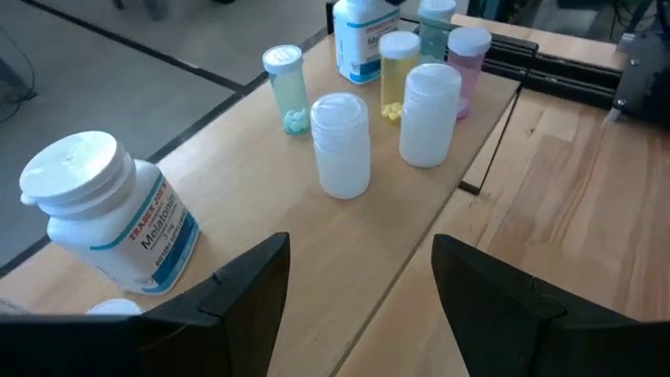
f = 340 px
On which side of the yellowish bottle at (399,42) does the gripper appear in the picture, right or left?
left
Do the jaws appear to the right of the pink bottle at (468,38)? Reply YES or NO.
NO
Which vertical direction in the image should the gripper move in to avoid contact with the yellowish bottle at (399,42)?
down
